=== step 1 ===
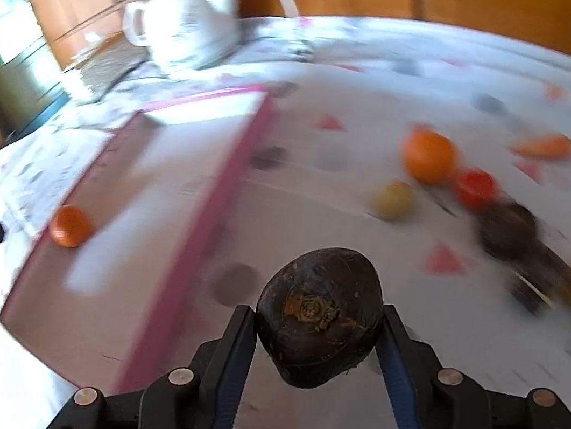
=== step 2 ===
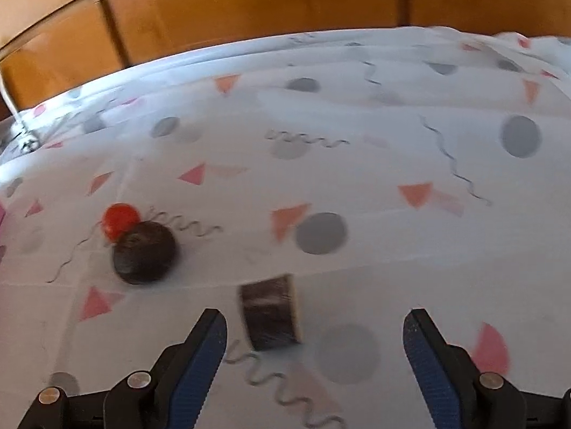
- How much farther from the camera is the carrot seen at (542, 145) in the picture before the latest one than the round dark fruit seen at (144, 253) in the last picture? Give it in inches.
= 2.1
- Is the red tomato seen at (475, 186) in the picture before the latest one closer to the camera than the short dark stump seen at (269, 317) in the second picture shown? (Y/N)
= N.
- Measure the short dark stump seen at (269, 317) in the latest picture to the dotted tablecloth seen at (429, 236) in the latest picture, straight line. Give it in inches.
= 4.1
